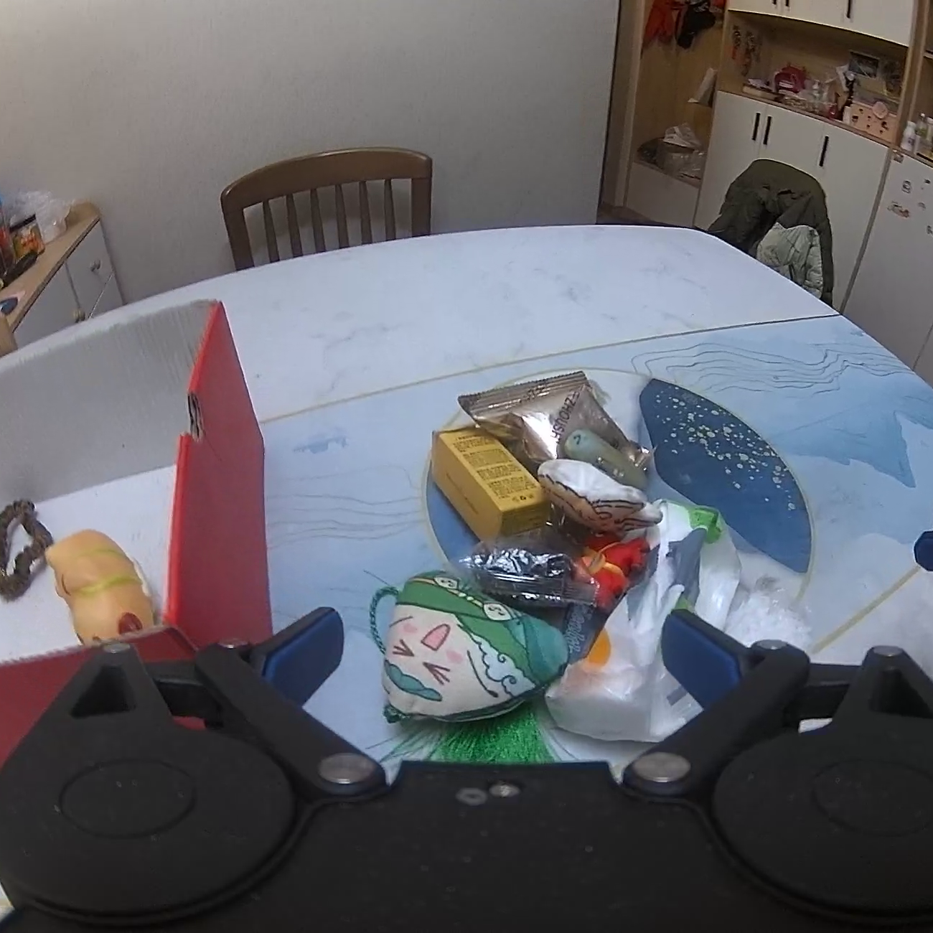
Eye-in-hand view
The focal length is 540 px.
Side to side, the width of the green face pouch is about 71 mm.
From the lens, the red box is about 200 mm away.
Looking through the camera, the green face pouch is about 190 mm away.
